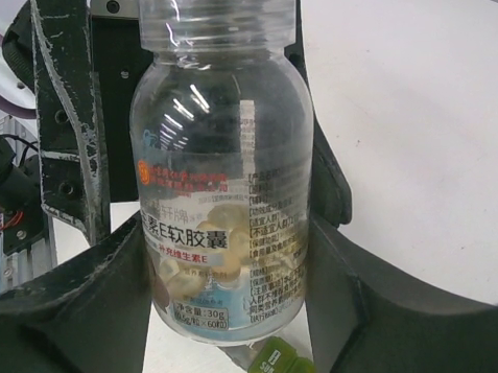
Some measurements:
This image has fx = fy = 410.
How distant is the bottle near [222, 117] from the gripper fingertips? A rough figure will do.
About 63 millimeters
